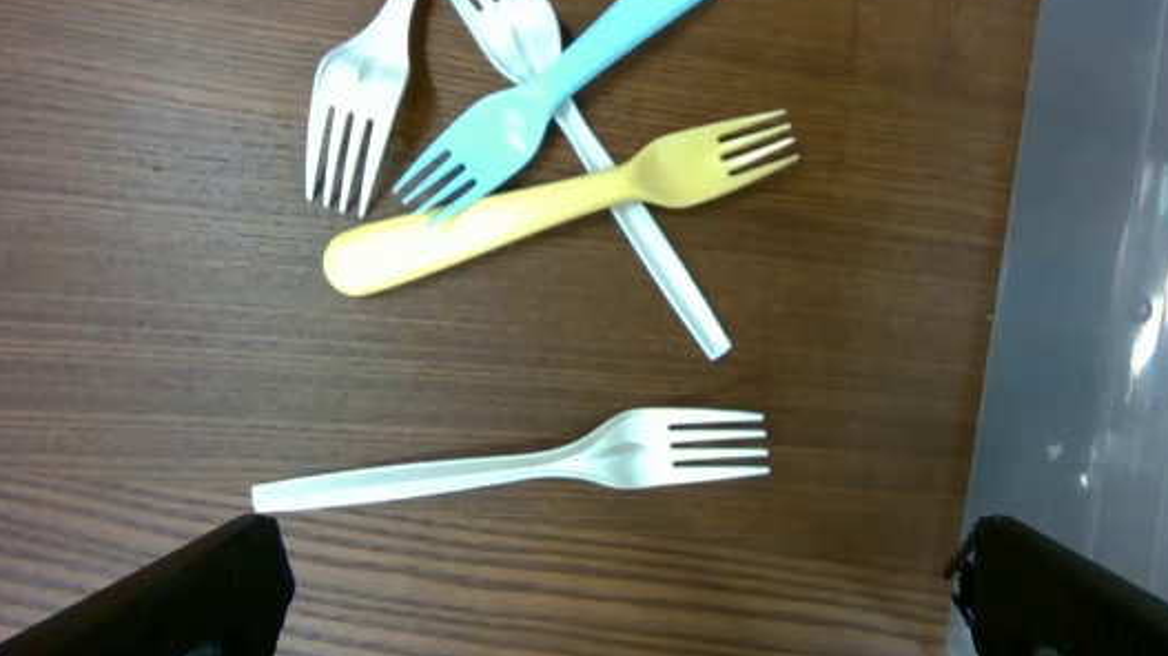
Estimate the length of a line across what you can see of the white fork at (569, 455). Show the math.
True size: about 16.9 cm
Edges: (256, 487), (763, 436)
Apparent size = sqrt((763 - 256)^2 + (487 - 436)^2) = 510 px
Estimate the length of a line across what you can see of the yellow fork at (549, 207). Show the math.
True size: about 16.3 cm
Edges: (327, 271), (792, 138)
Apparent size = sqrt((792 - 327)^2 + (271 - 138)^2) = 484 px
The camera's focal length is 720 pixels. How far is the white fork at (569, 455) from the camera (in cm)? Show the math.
Distance from the camera = focal length * true size / apparent size = 720 * 16.9 / 510 = 23.9 cm
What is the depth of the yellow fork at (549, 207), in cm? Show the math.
Distance from the camera = focal length * true size / apparent size = 720 * 16.3 / 484 = 24.2 cm
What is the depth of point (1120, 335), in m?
0.262
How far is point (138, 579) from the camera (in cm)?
7.3
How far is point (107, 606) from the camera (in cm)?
6.7
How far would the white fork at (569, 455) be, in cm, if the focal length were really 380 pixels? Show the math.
Distance from the camera = focal length * true size / apparent size = 380 * 16.9 / 510 = 12.6 cm
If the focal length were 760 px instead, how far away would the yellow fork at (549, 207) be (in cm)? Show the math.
Distance from the camera = focal length * true size / apparent size = 760 * 16.3 / 484 = 25.6 cm
